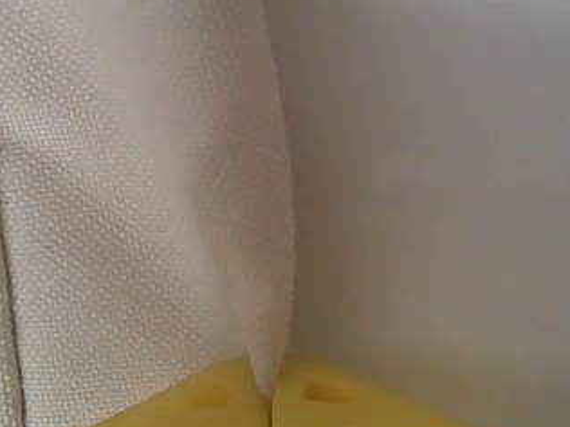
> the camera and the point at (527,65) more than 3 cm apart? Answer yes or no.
yes
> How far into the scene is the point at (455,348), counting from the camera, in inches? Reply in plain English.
Relative to the camera, the point at (455,348) sits at a depth of 3.8 in.
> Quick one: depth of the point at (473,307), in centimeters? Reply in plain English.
The point at (473,307) is at a depth of 9.4 cm.
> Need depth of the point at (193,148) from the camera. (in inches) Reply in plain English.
From where the picture was taken, the point at (193,148) is about 3.4 in away.
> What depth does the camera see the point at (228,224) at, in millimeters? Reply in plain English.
Measured from the camera, the point at (228,224) is 88 mm away.
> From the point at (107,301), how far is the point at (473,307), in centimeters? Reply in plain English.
The Euclidean distance from the point at (107,301) to the point at (473,307) measures 5.0 cm.
